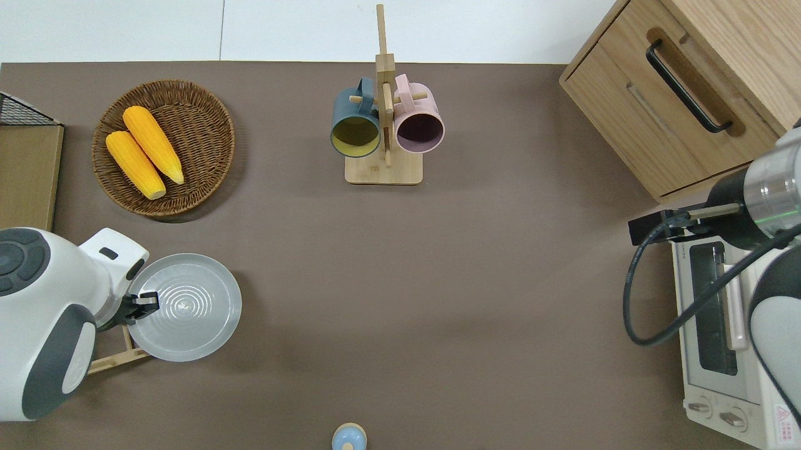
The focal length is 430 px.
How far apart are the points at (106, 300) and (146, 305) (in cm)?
14.6
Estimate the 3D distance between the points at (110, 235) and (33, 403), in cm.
22.1
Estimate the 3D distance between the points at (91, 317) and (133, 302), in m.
0.177
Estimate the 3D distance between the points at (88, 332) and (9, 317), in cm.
7.8
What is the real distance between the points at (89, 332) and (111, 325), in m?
0.142
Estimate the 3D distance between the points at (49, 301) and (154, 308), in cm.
24.7
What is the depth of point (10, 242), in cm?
38.8
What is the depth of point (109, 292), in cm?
50.9
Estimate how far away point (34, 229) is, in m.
0.406
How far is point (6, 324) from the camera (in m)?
0.376
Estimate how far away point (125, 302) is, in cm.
58.1
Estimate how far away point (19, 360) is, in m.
0.382
